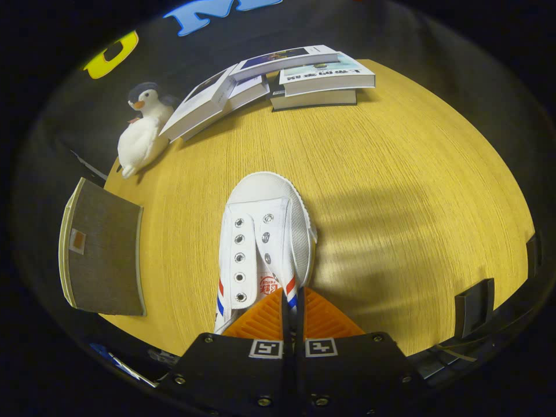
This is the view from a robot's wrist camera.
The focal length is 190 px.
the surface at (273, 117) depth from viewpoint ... 320 mm
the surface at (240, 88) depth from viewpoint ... 317 mm
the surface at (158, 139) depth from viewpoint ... 377 mm
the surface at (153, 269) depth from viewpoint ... 283 mm
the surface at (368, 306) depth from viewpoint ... 161 mm
